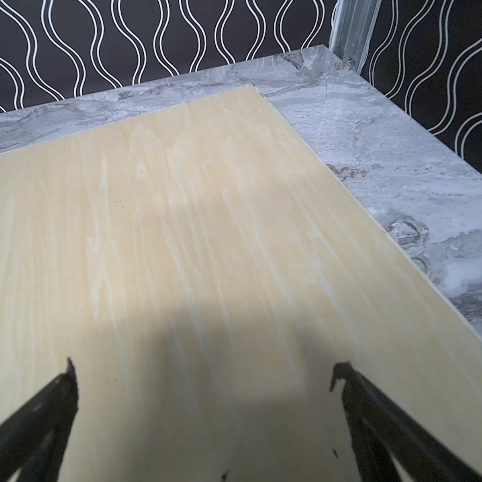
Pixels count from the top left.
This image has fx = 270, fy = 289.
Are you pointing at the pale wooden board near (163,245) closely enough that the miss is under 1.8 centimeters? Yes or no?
No
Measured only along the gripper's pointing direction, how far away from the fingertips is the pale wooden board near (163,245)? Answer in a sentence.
The remaining forward travel before the fingers are even with the pale wooden board near (163,245) is 10.2 centimeters.
